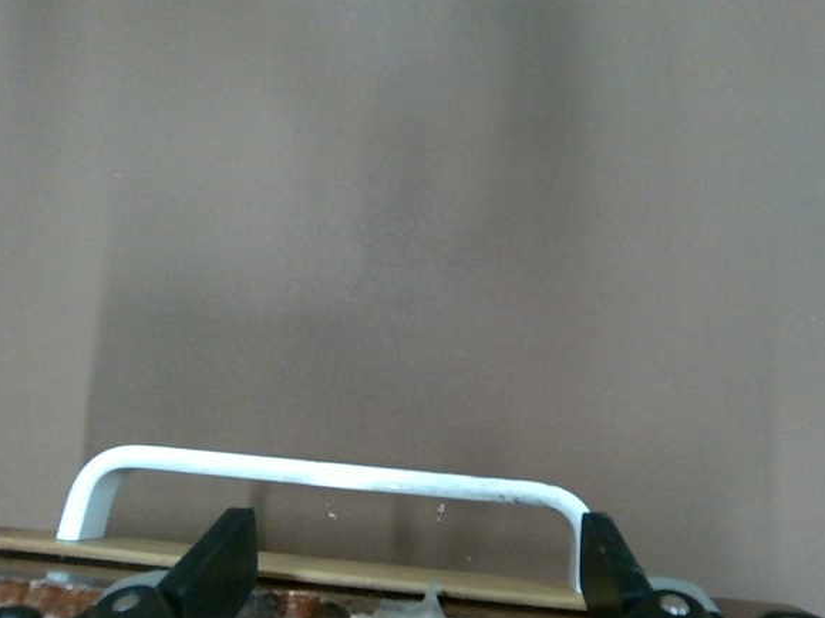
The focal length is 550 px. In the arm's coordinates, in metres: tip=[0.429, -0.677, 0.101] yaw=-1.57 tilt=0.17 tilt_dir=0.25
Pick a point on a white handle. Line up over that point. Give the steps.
White handle: pixel (96, 486)
Where the gripper would land: (438, 487)
Error right in the picture ≈ -0.125 m
Error up in the picture ≈ 0.011 m
Picture right, in the arm's axes = (cos(yaw), sin(yaw)) = (cos(-1.57), sin(-1.57)) = (0.001, -1.000)
Picture up, in the arm's axes = (-sin(yaw), cos(yaw)) = (1.000, 0.001)
Move = error right · picture right + error up · picture up = -0.125 · (0.001, -1.000) + 0.011 · (1.000, 0.001) = (0.011, 0.125) m
New position = tip + move = (0.429, -0.677) + (0.011, 0.125) = (0.440, -0.552) m
Distance to move = √(0.011² + 0.125²) = 0.125 m
Lined up to begin with (within 0.02 m)? 0.125 ≥ 0.02, so no
